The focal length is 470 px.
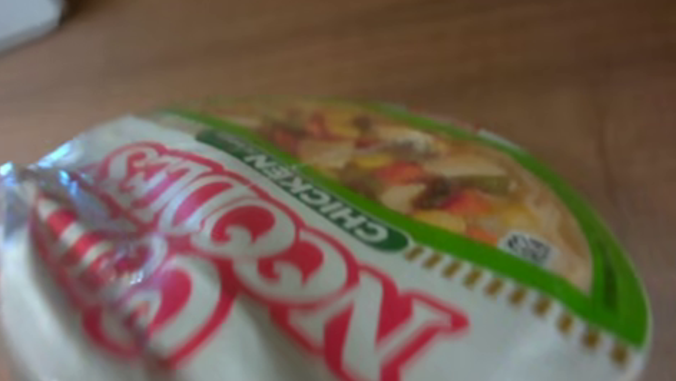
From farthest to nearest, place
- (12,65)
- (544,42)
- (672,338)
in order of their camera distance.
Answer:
1. (12,65)
2. (544,42)
3. (672,338)

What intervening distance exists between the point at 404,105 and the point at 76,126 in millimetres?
178

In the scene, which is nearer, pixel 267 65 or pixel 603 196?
pixel 603 196

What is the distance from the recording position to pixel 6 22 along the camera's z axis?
0.787 feet

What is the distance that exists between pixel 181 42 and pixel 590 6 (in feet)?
0.706

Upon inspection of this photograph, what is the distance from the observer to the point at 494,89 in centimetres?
23.2

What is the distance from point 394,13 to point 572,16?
88 millimetres

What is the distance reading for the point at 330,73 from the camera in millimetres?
240

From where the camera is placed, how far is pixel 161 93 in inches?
9.65

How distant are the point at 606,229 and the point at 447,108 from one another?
0.295ft

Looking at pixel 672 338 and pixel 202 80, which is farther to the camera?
pixel 202 80

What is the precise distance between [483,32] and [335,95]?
0.082m

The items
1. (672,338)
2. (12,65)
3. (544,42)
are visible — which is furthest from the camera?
(12,65)

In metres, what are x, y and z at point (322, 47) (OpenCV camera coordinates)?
(-0.008, -0.076, 0.242)

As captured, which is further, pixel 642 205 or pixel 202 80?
pixel 202 80

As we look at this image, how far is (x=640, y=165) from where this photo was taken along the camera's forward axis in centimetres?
22.1

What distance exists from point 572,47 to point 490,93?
4.7 cm

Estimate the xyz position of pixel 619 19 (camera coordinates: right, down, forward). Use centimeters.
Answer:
(14.0, -8.5, 23.4)

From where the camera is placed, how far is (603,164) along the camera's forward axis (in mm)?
222

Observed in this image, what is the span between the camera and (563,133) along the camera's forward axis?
226 mm

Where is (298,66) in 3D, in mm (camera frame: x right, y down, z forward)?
(-21, -65, 242)

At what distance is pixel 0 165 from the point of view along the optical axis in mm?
245

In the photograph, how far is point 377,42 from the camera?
241 millimetres
